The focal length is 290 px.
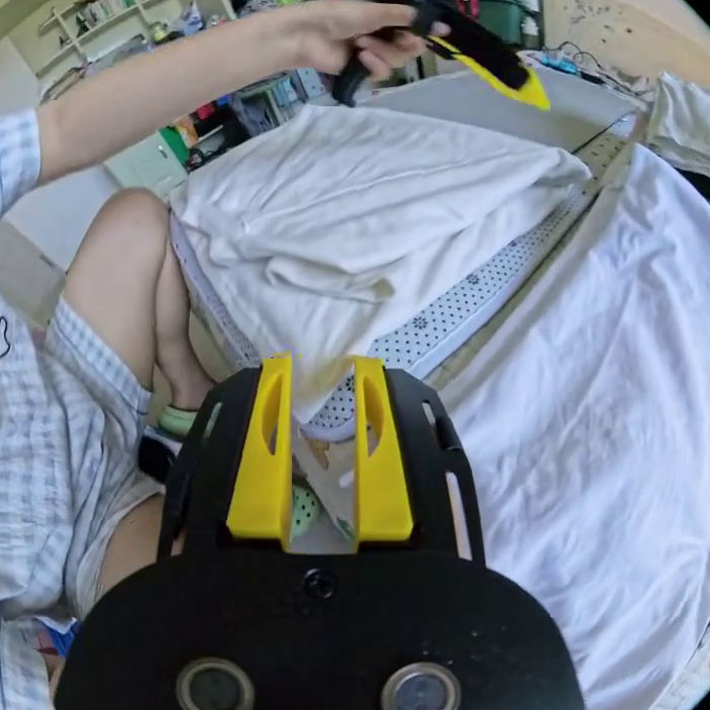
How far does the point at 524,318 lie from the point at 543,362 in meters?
0.046

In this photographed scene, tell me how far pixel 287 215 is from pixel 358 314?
0.605 feet

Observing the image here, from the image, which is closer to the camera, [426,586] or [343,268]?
[426,586]

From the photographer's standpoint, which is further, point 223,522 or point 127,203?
point 127,203

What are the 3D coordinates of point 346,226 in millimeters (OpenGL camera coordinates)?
(-7, 135, -288)

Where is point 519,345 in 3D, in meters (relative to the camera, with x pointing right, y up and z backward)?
(0.117, 0.008, -0.188)

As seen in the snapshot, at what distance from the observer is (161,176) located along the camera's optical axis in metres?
1.680

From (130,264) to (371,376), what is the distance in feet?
1.690

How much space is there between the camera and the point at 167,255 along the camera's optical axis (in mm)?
441

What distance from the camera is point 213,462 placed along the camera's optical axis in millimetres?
70

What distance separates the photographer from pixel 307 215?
316 mm

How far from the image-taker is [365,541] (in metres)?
0.058

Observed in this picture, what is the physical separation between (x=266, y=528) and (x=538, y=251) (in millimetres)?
321

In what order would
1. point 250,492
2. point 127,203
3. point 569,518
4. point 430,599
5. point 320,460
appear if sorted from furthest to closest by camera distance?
point 127,203 > point 320,460 > point 569,518 > point 250,492 > point 430,599

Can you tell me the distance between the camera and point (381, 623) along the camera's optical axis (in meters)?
0.037

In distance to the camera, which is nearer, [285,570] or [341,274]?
[285,570]

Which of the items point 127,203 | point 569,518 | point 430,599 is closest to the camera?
point 430,599

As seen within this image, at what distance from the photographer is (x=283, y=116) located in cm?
177.2

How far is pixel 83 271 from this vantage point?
1.127 ft

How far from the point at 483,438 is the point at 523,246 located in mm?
208

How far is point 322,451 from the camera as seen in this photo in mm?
221

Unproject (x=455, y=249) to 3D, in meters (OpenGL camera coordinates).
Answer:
(0.092, 0.095, -0.243)

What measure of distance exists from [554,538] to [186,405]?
0.703m
